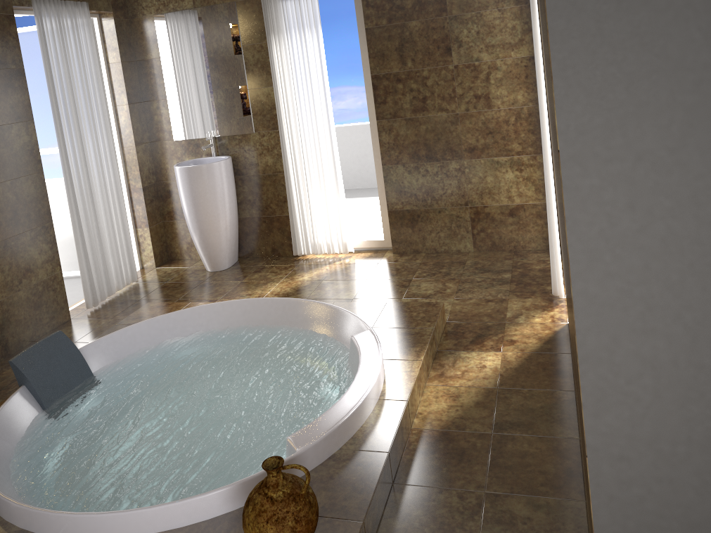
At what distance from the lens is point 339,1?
59.4ft

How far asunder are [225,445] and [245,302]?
1233mm

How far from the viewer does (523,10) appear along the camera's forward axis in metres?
3.98

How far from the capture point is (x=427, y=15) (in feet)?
13.7

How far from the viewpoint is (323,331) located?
139 inches

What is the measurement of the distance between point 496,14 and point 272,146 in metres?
2.05

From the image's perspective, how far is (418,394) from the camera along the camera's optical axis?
292 centimetres

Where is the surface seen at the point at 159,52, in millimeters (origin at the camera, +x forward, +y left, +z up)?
(4885, 1659, 1777)

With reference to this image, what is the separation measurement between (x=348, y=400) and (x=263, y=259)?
275cm

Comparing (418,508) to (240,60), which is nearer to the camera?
(418,508)

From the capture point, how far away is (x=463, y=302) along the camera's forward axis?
3877 millimetres

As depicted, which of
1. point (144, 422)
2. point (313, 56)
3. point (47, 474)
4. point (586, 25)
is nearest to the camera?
point (586, 25)

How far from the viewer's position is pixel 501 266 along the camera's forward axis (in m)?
4.36

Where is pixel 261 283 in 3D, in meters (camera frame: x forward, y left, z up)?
(4.68, 0.70, -0.11)

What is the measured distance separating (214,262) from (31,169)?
1.55 meters

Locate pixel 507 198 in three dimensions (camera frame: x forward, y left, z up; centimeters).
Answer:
(450, -112, 49)

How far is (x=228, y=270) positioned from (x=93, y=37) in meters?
2.12

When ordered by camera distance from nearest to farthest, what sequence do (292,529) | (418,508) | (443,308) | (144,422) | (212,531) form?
(292,529) → (212,531) → (418,508) → (144,422) → (443,308)

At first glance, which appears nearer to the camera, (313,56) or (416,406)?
(416,406)

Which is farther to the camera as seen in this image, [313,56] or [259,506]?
[313,56]

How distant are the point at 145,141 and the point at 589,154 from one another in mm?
5062

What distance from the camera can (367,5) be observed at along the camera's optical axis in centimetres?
427

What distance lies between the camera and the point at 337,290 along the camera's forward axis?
434 centimetres
